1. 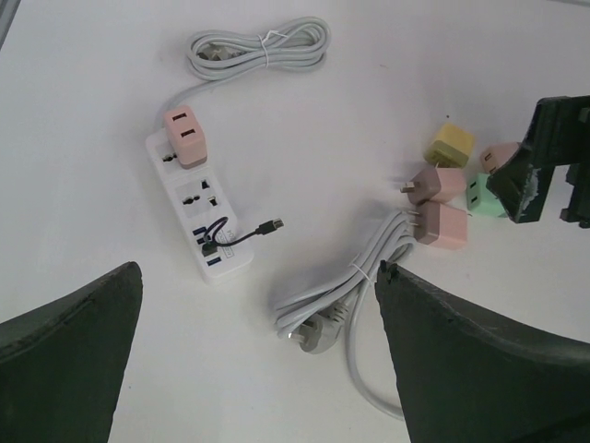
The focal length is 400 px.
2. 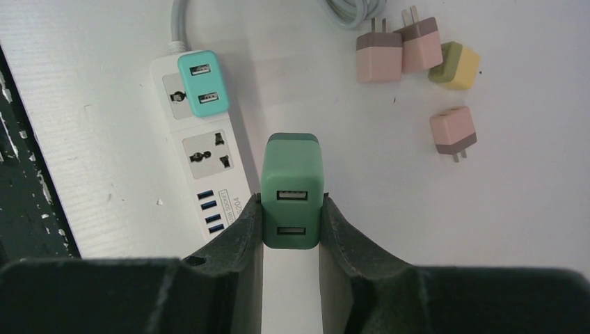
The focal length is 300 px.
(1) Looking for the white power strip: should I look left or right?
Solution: left
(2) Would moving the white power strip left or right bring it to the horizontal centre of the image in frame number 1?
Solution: right
